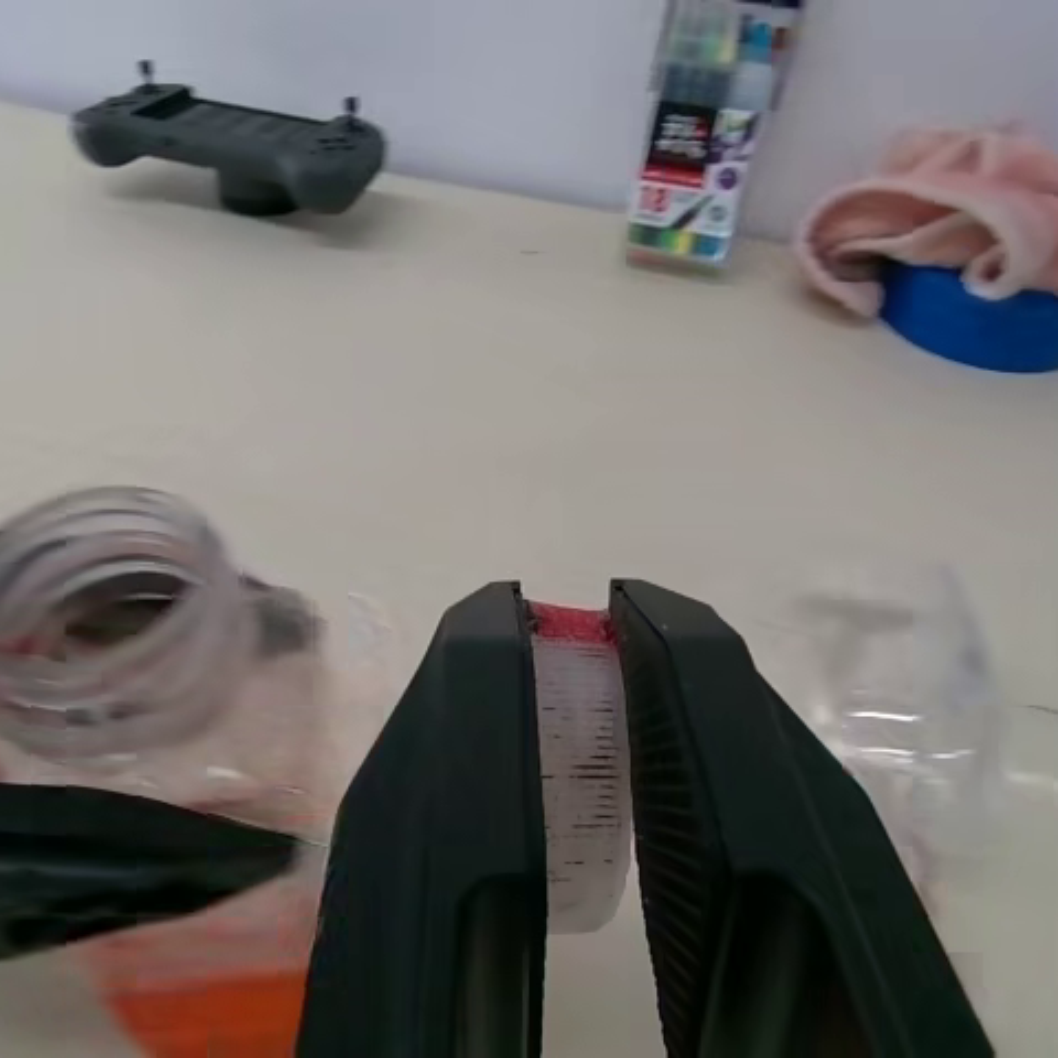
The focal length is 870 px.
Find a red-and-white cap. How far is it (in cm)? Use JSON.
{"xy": [574, 750], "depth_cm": 8.7}
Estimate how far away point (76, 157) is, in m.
0.651
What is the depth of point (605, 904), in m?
0.089
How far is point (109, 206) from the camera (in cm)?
59.5
